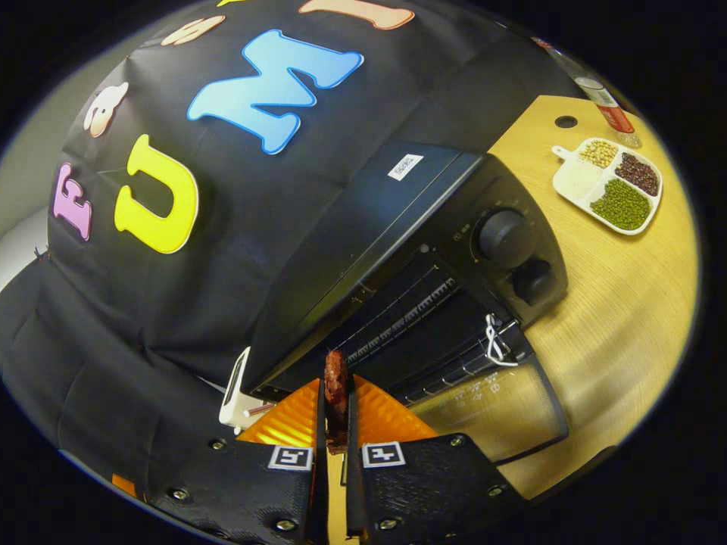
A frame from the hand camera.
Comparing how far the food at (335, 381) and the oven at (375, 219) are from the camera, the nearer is the food.
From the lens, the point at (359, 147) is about 41cm away.
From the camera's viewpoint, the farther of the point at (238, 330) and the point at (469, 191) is the point at (238, 330).
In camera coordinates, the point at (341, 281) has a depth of 16cm.
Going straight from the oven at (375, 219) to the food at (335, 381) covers 12cm.
